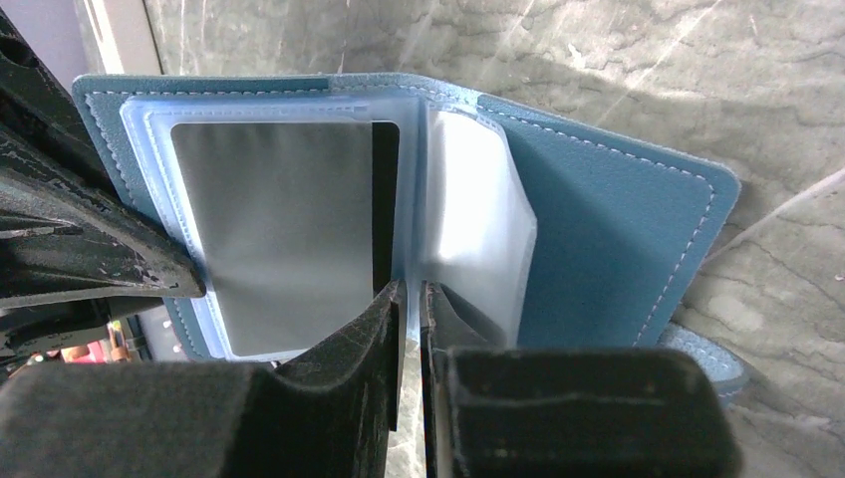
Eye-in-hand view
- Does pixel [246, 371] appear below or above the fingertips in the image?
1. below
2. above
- 1
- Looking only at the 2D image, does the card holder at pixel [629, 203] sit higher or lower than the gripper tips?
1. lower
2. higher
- 2
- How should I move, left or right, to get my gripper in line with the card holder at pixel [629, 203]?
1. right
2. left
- 1
